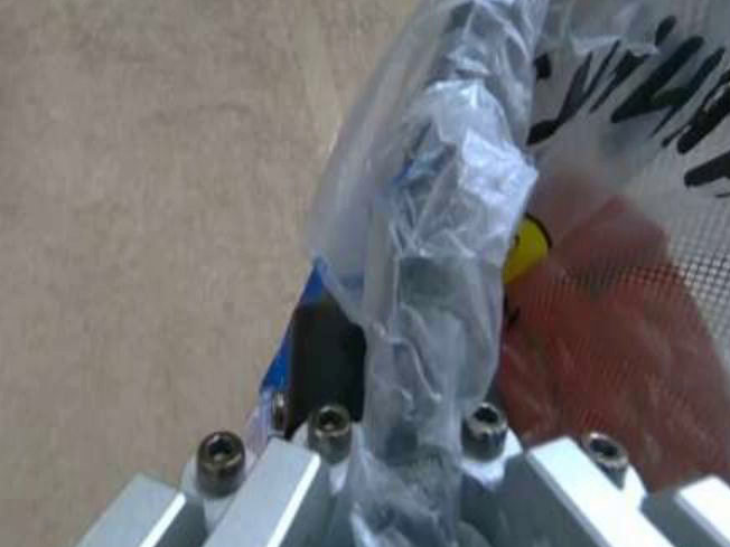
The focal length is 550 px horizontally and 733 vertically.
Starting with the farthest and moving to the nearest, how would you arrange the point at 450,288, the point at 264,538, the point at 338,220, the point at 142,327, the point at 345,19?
the point at 345,19 > the point at 142,327 > the point at 338,220 > the point at 450,288 > the point at 264,538

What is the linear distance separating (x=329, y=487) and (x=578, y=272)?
0.164 metres

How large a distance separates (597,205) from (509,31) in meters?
0.109

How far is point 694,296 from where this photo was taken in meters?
0.208

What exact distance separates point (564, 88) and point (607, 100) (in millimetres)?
20

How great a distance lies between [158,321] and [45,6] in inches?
11.86

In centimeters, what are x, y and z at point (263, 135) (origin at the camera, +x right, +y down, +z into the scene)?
(-11.4, -11.6, 61.3)

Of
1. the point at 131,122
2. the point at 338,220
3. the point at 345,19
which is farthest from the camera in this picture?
the point at 345,19

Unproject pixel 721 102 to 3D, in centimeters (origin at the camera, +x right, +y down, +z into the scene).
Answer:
(10.6, -3.8, 17.2)

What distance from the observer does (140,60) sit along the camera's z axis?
58.6 centimetres

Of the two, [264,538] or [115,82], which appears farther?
[115,82]

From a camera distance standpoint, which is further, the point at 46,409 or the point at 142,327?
the point at 142,327

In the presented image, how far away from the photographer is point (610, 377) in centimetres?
22.5

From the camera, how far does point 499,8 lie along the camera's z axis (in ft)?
0.367

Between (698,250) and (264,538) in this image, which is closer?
(264,538)

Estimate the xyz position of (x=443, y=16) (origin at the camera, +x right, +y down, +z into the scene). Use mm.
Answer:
(15, -38, 110)

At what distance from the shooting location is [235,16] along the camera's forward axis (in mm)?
668

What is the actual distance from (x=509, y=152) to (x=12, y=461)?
0.433 meters

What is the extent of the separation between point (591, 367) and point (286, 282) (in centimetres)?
36.7

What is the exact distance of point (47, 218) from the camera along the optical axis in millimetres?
479

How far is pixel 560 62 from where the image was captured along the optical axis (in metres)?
0.152

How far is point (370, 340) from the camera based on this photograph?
10.3cm

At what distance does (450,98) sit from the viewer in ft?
0.345
